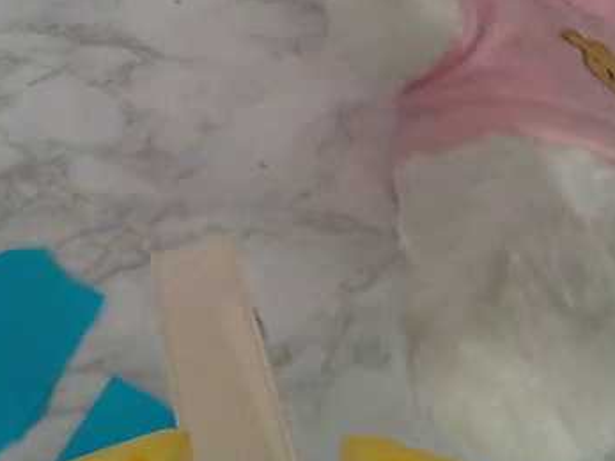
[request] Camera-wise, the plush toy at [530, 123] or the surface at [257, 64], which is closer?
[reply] the plush toy at [530, 123]
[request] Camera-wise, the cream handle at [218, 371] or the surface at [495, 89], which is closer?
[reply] the cream handle at [218, 371]
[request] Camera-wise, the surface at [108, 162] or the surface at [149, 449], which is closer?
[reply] the surface at [149, 449]
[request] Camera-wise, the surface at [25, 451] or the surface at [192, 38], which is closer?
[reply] the surface at [25, 451]
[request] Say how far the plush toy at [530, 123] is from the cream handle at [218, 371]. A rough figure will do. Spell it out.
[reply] sixteen centimetres
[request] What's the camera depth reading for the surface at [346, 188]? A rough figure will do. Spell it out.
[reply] thirty-four centimetres
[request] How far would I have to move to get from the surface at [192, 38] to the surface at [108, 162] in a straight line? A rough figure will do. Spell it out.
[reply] nine centimetres
